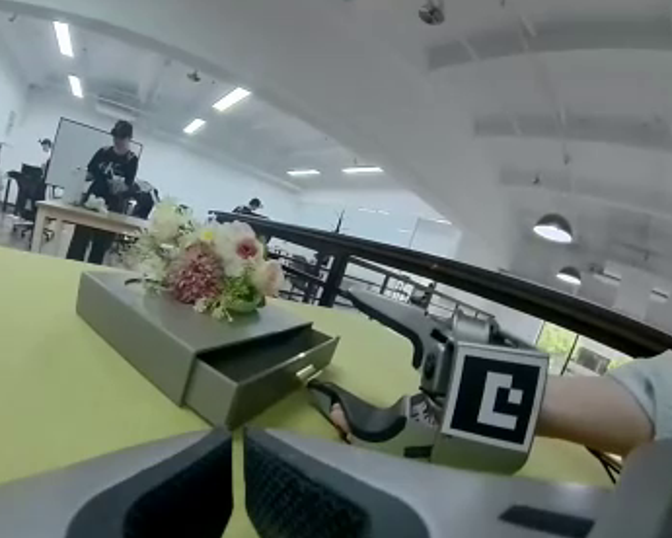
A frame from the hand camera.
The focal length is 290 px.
Q1. Tell me if the drawer at pixel <261, 367> is farther away than the spot at pixel <84, 127>. Answer in JSON.
A1. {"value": false}

Q2. Which is the more faraway one, the spot at pixel <61, 147> or the box at pixel <164, 324>? Answer in JSON.
A2. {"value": "spot at pixel <61, 147>"}

Q3. Tell me the distance between the drawer at pixel <261, 367> and the box at pixel <164, 324>. Answer in centimeters. Answer in JSON.
A3. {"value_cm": 8}

Q4. Can you tell how far the spot at pixel <78, 336> is from the camera, in centimeters? Answer in JSON.
A4. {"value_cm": 19}

Q5. The spot at pixel <78, 336> and the spot at pixel <32, 420>: distance, in centimeters? Answer in JSON.
A5. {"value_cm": 12}

Q6. Does the spot at pixel <133, 429> sit beyond the 30 centimetres mark from the camera? Answer in JSON.
A6. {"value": false}

Q7. Quick one: depth of the spot at pixel <32, 420>, in centimeters? Answer in JSON.
A7. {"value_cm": 9}

Q8. From the camera's point of view, how much farther is the spot at pixel <141, 125> than the spot at pixel <269, 468>, in centimeters? Answer in JSON.
A8. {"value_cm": 407}

